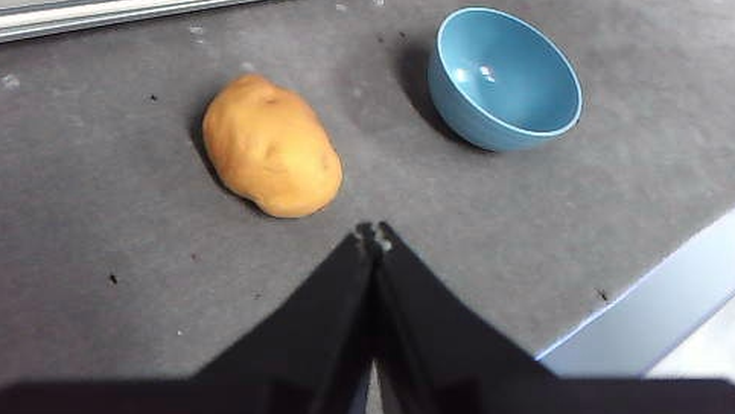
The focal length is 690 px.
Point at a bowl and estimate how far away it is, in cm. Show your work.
Position in the image: (504, 79)
Endpoints: (426, 79), (579, 79)
Size in pixels = 579 - 426 = 153 px
Physical size ≈ 12.1 cm
Depth = focal length × physical size / size in pixels = 690 × 12.1 / 153 = 54.6 cm
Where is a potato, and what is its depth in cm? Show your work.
Position in the image: (274, 146)
Endpoints: (228, 82), (308, 215)
Size in pixels = √((308 - 228)² + (215 - 82)²) = 155 px
Physical size ≈ 9.4 cm
Depth = focal length × physical size / size in pixels = 690 × 9.4 / 155 = 41.8 cm
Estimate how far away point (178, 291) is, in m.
0.37
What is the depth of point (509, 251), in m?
0.47
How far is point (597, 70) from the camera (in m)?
0.65
